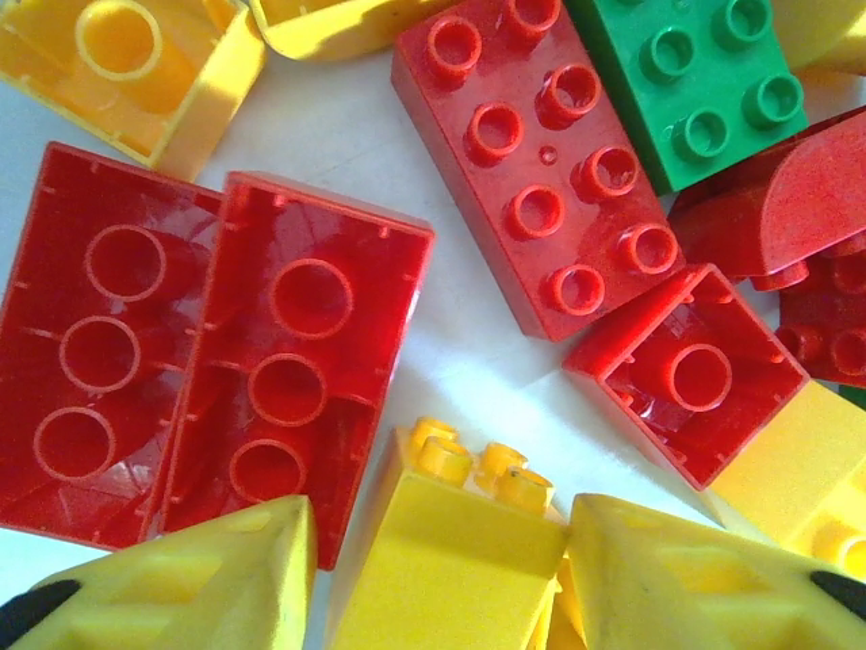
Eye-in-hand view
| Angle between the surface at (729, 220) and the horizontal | 90 degrees |
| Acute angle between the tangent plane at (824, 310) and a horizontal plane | 85 degrees |
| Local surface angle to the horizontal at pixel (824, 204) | 1 degree |
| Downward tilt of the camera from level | 82 degrees |
